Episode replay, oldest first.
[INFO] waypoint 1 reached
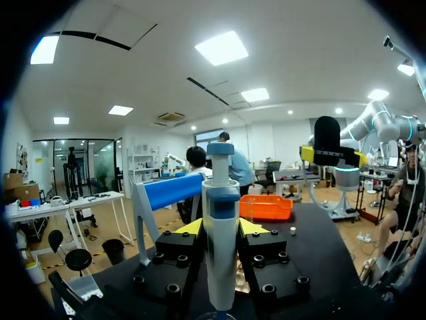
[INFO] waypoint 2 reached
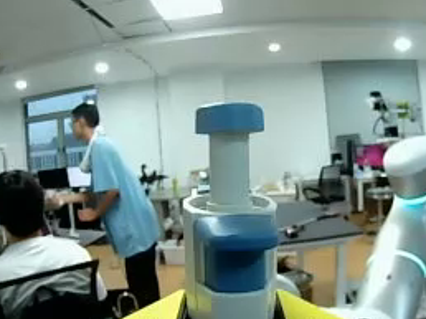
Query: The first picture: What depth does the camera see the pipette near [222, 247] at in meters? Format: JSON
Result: {"estimate_m": 0.09}
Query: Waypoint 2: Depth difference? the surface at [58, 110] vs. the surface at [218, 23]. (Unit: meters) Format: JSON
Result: {"estimate_m": 1.89}
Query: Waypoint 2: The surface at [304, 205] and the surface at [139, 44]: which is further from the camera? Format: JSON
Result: {"estimate": "surface at [139, 44]"}
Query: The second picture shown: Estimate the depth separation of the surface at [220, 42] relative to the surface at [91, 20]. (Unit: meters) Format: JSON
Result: {"estimate_m": 0.94}
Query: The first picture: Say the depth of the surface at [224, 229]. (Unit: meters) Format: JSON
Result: {"estimate_m": 0.08}
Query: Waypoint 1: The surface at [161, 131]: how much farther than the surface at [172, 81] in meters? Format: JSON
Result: {"estimate_m": 2.97}
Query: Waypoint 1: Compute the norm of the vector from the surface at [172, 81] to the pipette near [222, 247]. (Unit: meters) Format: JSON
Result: {"estimate_m": 2.89}
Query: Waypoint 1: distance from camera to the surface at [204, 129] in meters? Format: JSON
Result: {"estimate_m": 5.94}
